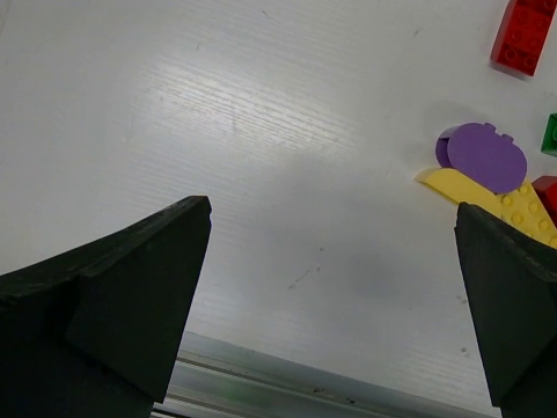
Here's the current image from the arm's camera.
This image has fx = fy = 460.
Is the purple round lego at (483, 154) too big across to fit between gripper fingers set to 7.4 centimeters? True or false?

false

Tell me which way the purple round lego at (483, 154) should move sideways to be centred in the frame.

left

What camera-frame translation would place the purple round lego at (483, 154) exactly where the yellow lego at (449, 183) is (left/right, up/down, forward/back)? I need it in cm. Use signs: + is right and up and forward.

-2.5, -2.1, -0.1

